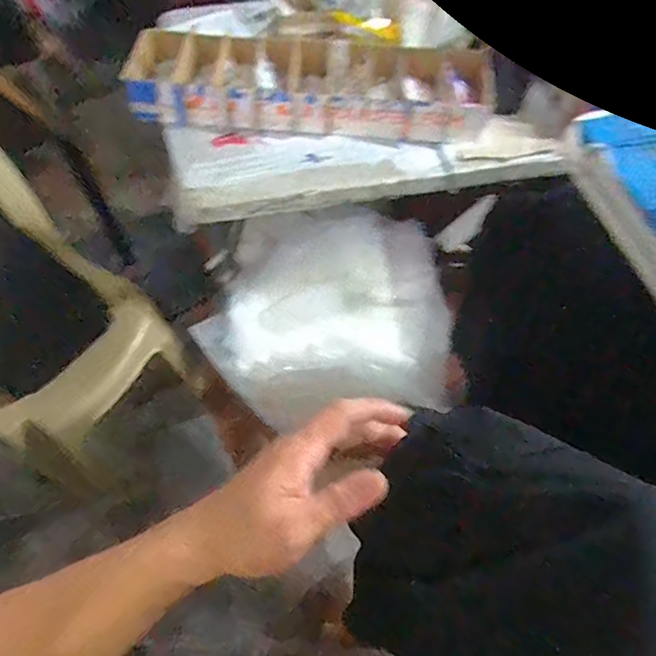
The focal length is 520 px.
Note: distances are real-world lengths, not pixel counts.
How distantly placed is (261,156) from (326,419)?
0.697m

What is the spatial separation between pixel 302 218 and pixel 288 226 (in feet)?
0.127

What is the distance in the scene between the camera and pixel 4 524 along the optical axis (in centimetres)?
117.5

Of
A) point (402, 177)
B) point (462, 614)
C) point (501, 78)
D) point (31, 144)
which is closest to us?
point (462, 614)

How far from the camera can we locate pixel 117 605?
0.972 feet

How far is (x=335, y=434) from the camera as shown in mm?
320

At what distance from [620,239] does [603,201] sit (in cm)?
4.7

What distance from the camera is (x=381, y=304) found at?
1295 mm

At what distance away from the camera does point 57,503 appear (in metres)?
1.223

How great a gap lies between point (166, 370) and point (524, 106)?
1.070m

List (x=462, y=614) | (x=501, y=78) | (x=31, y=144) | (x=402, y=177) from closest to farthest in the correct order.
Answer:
(x=462, y=614) → (x=402, y=177) → (x=501, y=78) → (x=31, y=144)

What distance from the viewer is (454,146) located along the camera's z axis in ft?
3.035

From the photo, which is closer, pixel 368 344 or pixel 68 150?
pixel 368 344

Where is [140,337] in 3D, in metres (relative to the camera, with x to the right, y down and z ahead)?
(-0.401, 0.021, 1.107)

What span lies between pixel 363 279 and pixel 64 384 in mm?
720

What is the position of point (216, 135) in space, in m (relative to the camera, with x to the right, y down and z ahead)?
(-0.198, -0.342, 0.919)

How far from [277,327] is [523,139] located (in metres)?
0.661

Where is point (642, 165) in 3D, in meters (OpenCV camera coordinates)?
(0.323, -0.167, 0.531)

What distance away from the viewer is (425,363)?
4.097 feet

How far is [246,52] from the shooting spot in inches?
38.44

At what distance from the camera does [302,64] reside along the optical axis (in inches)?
38.47

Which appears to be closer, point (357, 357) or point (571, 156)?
point (571, 156)
